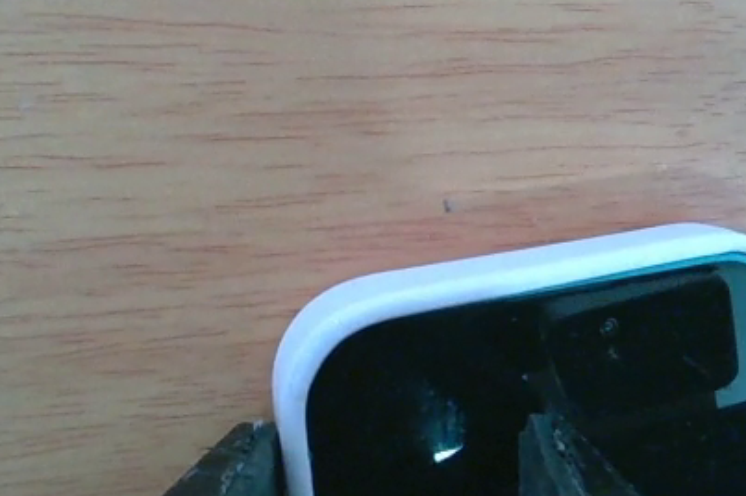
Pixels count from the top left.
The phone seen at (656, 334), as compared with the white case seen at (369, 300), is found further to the right in the image.
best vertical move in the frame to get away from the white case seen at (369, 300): down
